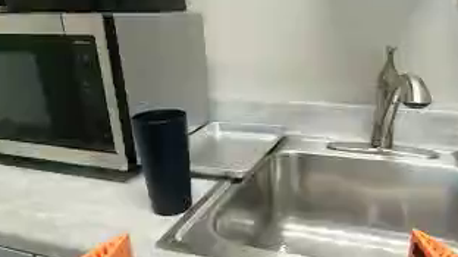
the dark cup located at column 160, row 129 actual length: 17.8 cm.
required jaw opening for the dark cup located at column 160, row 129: 7.5 cm.
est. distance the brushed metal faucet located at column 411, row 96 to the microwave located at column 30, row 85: 72.5 cm.
